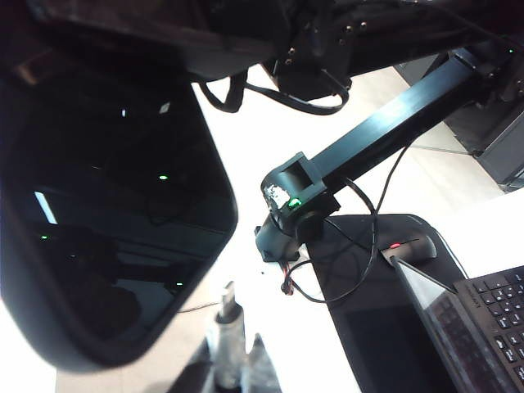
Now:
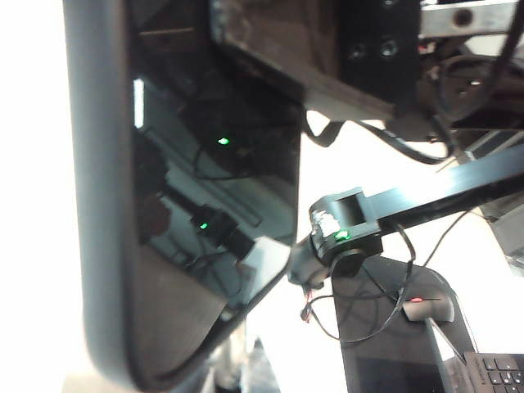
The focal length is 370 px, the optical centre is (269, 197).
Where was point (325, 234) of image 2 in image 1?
[279, 206]
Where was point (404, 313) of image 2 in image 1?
[385, 260]
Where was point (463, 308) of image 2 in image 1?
[444, 241]
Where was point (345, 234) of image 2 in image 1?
[297, 200]
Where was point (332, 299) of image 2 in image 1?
[310, 266]
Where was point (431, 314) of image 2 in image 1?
[411, 255]
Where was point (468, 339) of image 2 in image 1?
[456, 269]
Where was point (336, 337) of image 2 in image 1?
[322, 300]
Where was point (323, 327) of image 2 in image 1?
[306, 294]
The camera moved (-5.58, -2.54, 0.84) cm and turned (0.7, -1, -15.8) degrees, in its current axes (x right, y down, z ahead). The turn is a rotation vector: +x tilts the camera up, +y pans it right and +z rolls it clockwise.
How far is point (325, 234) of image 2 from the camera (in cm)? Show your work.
Match in image 1: (279, 206)
Lens distortion: small
Corrected for the turn = (279, 206) rotated by (-0.7, 1, 15.8) degrees = (282, 214)
Shift in x = 282 − 325 = -43 px
Pixels from centre = 282 − 269 = 13 px
Depth = (focal length × move right − pixels from centre × move ahead) ÷ shift = (370 × (-5.58) − 13 × 0.84) ÷ (-43) = (-2064.6 − 10.92) ÷ (-43) = -2075.52 ÷ (-43) = 48.3 cm
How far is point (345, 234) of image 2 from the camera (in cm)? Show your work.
Match in image 1: (297, 200)
Lens distortion: small
Corrected for the turn = (297, 200) rotated by (-0.7, 1, 15.8) degrees = (301, 213)
Shift in x = 301 − 345 = -44 px
Pixels from centre = 301 − 269 = 32 px
Depth = (focal length × move right − pixels from centre × move ahead) ÷ shift = (370 × (-5.58) − 32 × 0.84) ÷ (-44) = (-2064.6 − 26.88) ÷ (-44) = -2091.48 ÷ (-44) = 47.5 cm
